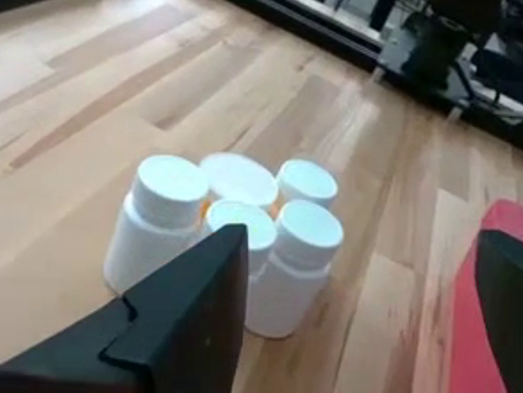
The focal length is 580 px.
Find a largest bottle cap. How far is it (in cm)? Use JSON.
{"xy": [168, 186], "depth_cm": 27.7}
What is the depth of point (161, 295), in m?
0.076
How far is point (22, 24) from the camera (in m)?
0.487
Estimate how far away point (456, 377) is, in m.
0.353
